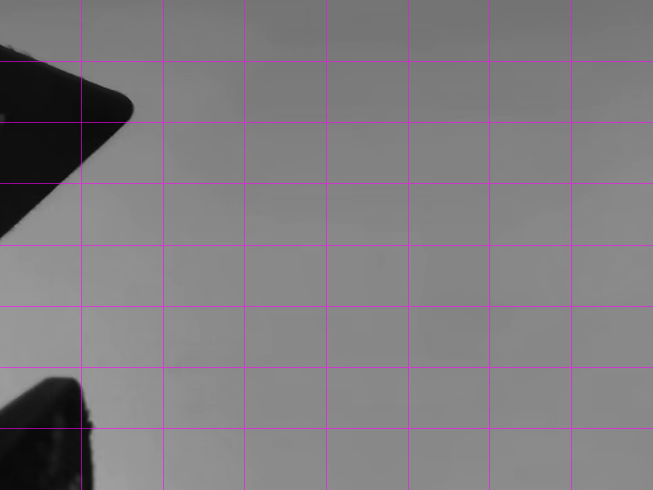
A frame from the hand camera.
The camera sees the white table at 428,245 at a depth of 463 mm.
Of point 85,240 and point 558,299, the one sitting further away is point 85,240.
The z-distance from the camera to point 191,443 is 394 mm.
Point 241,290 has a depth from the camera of 455 mm.
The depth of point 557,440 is 371 mm.
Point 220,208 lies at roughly 505 mm from the camera.
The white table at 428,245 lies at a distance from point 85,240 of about 223 mm.
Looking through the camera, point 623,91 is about 542 mm away.
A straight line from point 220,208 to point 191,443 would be 169 mm long.
